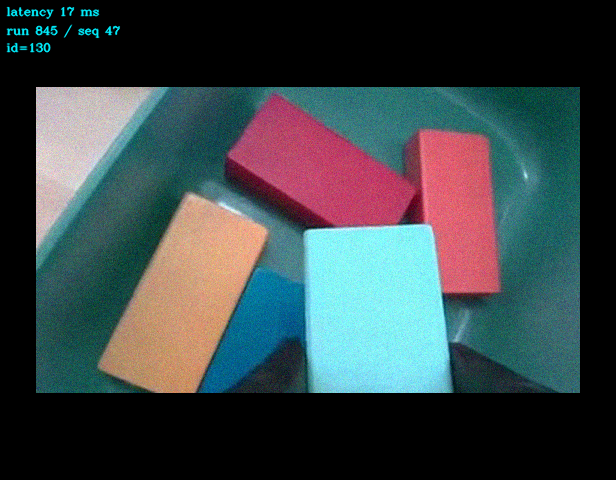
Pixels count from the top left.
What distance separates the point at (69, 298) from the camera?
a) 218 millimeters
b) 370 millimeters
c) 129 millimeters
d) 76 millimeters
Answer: c) 129 millimeters
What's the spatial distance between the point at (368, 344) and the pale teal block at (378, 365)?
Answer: 5 millimeters
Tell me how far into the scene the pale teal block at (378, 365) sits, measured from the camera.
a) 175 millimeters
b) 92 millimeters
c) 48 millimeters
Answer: b) 92 millimeters
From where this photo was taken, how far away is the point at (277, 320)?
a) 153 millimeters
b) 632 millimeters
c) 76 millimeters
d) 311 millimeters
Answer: a) 153 millimeters
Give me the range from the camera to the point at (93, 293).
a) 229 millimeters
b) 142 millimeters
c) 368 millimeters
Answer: b) 142 millimeters
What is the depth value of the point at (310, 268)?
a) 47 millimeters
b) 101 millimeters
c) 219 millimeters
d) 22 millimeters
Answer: b) 101 millimeters
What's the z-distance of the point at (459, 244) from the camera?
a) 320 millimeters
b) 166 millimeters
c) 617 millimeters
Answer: b) 166 millimeters
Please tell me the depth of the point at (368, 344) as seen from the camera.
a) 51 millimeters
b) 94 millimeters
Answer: b) 94 millimeters
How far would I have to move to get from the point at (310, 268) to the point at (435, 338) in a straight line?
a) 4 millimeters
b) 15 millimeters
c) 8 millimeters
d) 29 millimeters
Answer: d) 29 millimeters
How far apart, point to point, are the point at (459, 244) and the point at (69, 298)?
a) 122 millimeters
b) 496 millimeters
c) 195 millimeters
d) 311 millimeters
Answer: a) 122 millimeters
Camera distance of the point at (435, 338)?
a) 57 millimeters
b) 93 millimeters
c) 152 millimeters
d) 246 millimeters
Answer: b) 93 millimeters
